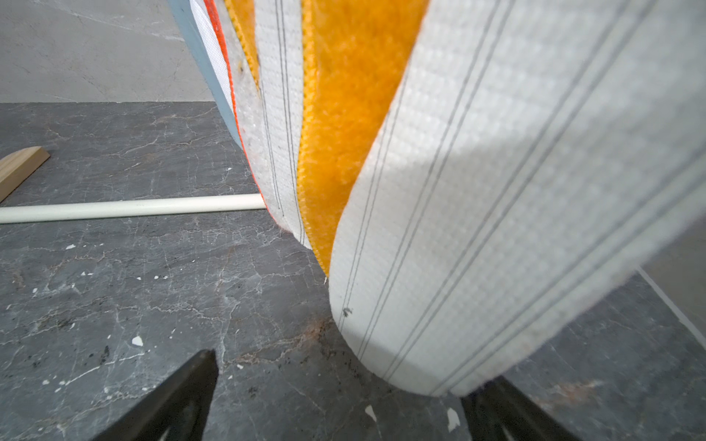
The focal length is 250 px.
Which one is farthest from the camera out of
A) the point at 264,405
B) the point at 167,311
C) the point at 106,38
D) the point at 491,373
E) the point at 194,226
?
the point at 106,38

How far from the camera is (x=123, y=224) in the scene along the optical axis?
0.236 m

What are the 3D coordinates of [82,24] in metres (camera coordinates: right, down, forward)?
(-0.343, -0.246, 0.329)

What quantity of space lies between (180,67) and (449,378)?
478 millimetres

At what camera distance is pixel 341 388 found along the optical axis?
0.154 m

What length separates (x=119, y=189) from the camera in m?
0.266

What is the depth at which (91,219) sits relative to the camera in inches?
9.48

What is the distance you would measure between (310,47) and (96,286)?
25.0 cm

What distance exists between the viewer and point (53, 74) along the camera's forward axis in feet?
1.205

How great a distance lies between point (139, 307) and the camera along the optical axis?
185 millimetres

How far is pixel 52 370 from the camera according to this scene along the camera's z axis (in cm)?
15.9

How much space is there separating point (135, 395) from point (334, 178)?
0.187m

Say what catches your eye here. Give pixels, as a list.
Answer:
- shoe insoles (497, 213)

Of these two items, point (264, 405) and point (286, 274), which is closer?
point (264, 405)

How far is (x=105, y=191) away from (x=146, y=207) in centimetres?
6.7

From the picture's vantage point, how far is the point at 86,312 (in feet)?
0.600

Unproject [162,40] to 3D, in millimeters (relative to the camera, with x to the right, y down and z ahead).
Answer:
(-249, -238, 347)

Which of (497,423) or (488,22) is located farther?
(497,423)
